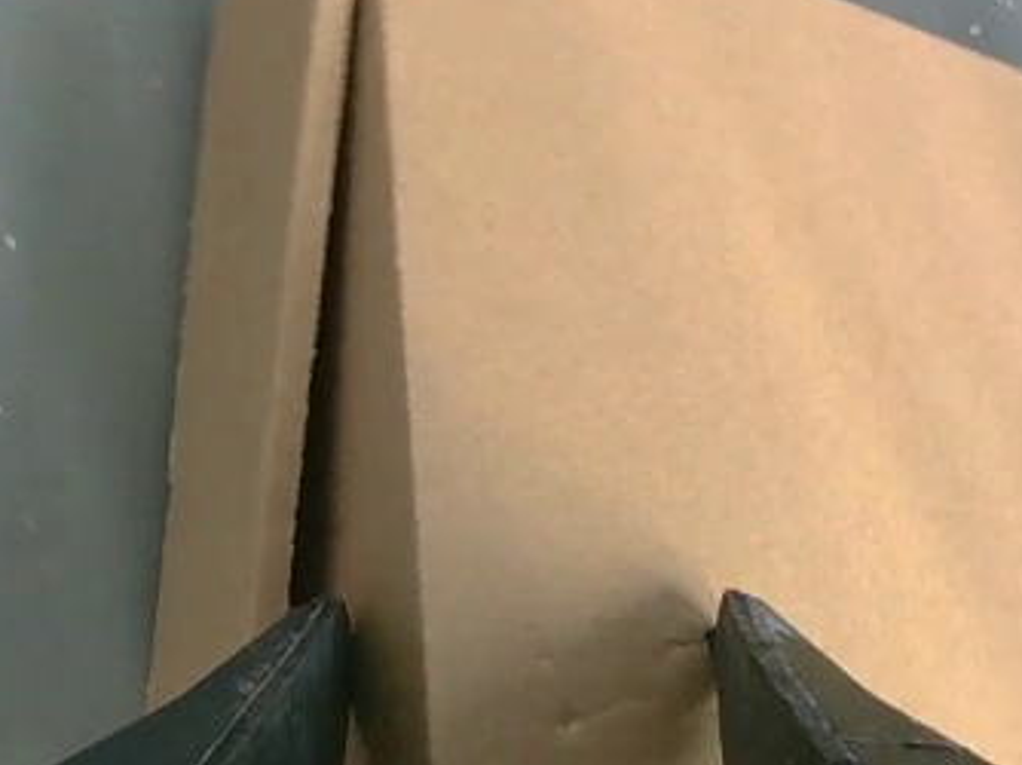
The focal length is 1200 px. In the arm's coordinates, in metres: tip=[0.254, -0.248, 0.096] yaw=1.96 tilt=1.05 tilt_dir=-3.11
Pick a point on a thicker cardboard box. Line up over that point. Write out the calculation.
Thicker cardboard box: pixel (732, 286)
Spot straight below the gripper: (527, 627)
Error right in the image: about 0.037 m
Error up in the image: about 0.048 m
Image right, in the arm's axes = (cos(yaw), sin(yaw)) = (cos(1.96), sin(1.96)) = (-0.379, 0.925)
Image up, in the arm's axes = (-sin(yaw), cos(yaw)) = (-0.925, -0.379)
Move = error right * image right + error up * image up = 0.037 * (-0.379, 0.925) + 0.048 * (-0.925, -0.379) = (-0.058, 0.016) m
New position = tip + move = (0.254, -0.248) + (-0.058, 0.016) = (0.196, -0.232) m
Distance to move = sqrt((-0.058)^2 + 0.016^2) = 0.060 m
Already lined up (within 0.02 m)? 0.060 >= 0.02, so no
